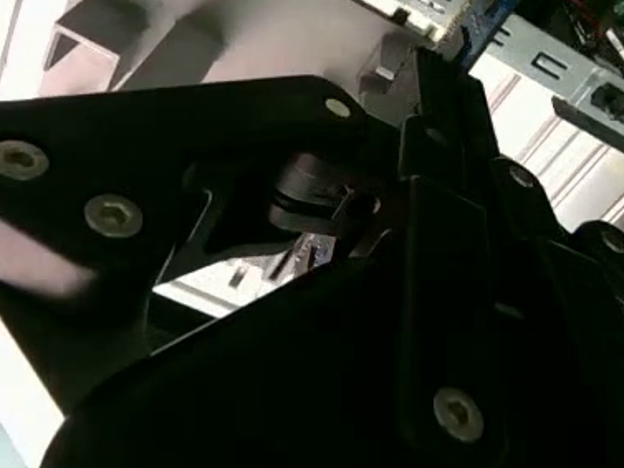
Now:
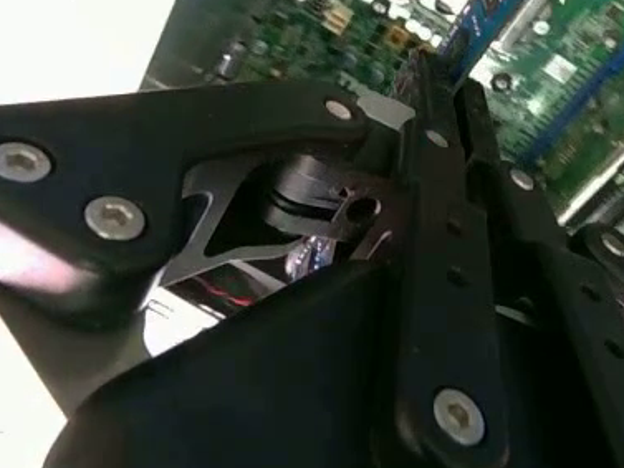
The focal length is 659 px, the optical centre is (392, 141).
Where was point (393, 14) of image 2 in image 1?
out of view
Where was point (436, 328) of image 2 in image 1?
on the gripper
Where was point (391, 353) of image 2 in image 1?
on the gripper
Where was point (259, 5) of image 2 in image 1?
out of view
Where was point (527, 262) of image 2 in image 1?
on the gripper
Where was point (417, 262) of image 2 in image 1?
on the gripper
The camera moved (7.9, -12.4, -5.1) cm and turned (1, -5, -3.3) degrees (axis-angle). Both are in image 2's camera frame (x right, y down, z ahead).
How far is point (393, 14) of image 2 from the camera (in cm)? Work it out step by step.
Same point in image 1: out of view, so can't triangulate
Depth by eye ≈ 33.4 cm
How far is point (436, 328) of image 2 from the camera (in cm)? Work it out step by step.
Same point in image 1: it moves with the camera, so can't triangulate
Depth by eye ≈ 7.6 cm
